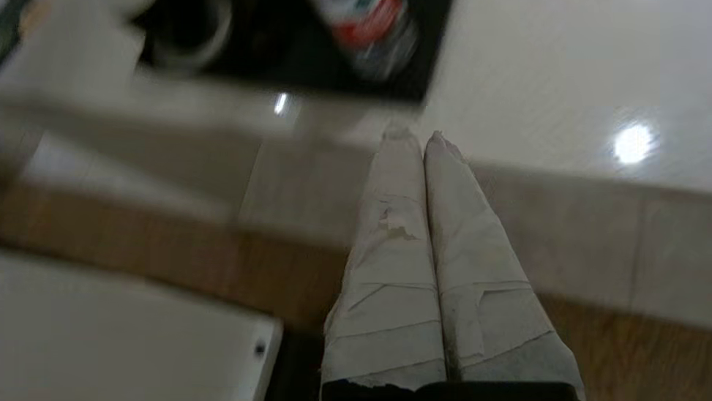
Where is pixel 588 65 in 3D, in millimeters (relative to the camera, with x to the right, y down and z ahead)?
(202, -117, 391)

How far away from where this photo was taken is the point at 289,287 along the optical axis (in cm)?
127.1

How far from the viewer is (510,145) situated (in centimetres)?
39.5

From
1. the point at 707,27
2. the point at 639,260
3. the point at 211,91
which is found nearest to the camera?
the point at 707,27

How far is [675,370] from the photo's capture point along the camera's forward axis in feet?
3.071

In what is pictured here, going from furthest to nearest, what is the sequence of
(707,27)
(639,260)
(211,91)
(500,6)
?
(639,260), (211,91), (500,6), (707,27)

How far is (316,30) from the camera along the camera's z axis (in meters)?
0.507

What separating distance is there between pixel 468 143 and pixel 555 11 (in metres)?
0.151

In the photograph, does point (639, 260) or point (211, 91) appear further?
point (639, 260)

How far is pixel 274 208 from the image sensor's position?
1.346m

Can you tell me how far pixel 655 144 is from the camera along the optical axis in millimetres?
353

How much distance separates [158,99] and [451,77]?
1.148ft

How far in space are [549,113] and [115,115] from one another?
1.632 ft

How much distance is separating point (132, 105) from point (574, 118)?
1.633 feet

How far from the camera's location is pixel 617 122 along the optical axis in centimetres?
36.8

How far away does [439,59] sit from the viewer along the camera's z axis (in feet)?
1.465

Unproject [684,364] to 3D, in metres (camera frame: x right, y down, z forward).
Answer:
(0.675, 0.337, 0.933)

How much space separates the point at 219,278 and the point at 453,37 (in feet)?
3.569

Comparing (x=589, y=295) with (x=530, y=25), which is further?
(x=589, y=295)

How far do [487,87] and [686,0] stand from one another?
0.591ft

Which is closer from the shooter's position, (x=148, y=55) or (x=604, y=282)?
(x=148, y=55)

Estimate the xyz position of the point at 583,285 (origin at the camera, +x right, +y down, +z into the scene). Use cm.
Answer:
(51.6, 19.0, 104.3)

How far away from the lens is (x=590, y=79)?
38.7 cm
